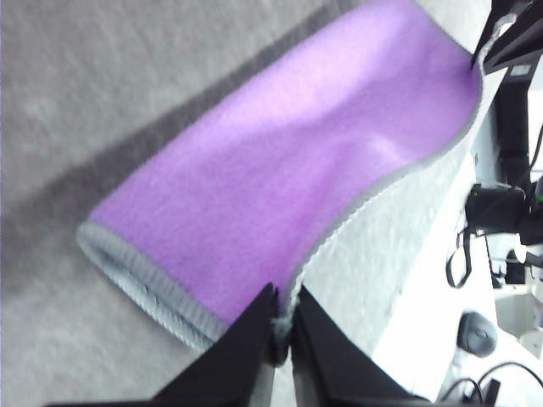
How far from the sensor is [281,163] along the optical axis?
14.4cm

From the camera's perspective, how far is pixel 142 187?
118 millimetres

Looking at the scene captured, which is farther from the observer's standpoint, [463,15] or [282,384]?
[463,15]

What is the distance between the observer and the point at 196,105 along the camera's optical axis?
0.570ft

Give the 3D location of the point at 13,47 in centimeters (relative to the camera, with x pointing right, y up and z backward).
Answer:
(-8.4, 4.9, -12.1)

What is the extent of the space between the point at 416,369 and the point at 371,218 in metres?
0.22

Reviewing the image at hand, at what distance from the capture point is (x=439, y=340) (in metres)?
0.48

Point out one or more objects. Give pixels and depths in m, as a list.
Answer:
- bench (103, 76): 0.142 m
- cloth (297, 178): 0.144 m

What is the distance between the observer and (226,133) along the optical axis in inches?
5.44

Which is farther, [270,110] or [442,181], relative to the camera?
[442,181]

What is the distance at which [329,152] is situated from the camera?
15.7cm

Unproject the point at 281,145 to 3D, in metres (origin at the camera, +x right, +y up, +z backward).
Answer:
(0.000, 0.022, -0.147)

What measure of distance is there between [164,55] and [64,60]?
4.0cm

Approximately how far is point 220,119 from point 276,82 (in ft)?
0.11

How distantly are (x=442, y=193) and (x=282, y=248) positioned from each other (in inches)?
14.65

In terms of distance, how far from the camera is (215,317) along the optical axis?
0.12 m

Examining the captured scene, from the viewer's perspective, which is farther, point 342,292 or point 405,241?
point 405,241

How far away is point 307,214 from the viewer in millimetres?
139
